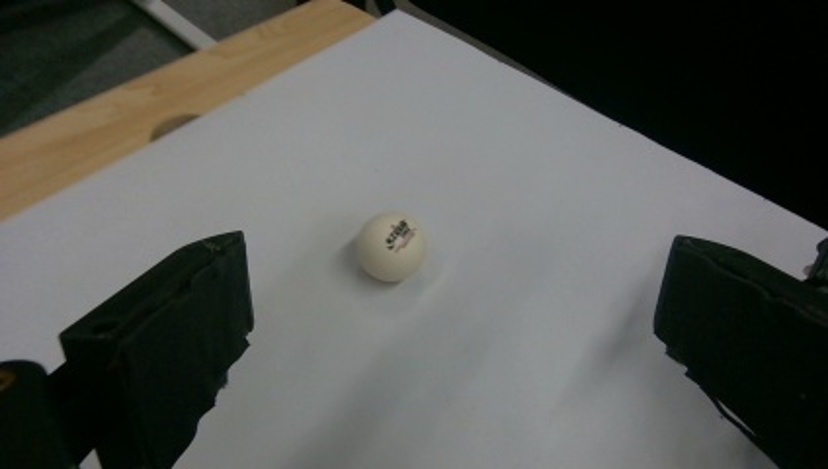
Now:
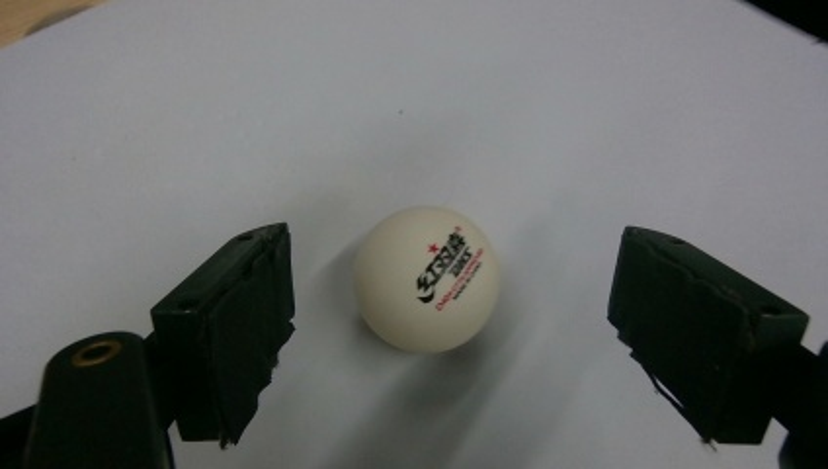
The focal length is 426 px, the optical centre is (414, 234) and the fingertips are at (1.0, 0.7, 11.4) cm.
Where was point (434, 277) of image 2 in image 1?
[393, 238]
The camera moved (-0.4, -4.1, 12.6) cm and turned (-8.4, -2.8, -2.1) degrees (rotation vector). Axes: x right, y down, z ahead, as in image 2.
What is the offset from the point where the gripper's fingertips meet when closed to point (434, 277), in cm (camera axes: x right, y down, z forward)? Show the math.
Same point in image 1: (393, 238)
Lens distortion: small
Without the rotation = (393, 238) rotated by (8.4, 2.8, 2.1) degrees = (415, 175)
Shift in y = 175 - 277 = -102 px
Pixels from centre = 175 - 234 = -59 px
Depth = (focal length * move down - pixels from centre * move ahead) / shift = (426 * (-4.1) - (-59) * 12.6) / (-102) = (-1746.6 - (-743.4)) / (-102) = -1003.2 / (-102) = 9.8 cm
Right of the camera = (x - centre x) * depth / focal length = (434 - 414) * 9.8 / 426 = 0.5 cm
Down from the camera = (y - centre y) * depth / focal length = (277 - 234) * 9.8 / 426 = 1.0 cm
Offset = (right, down, depth) - fingertips = (0.5, 1.0, 9.8) - (1.0, 0.7, 11.4) = (-0.5, 0.3, -1.6) cm
Would the fingertips close on that exact spot? yes
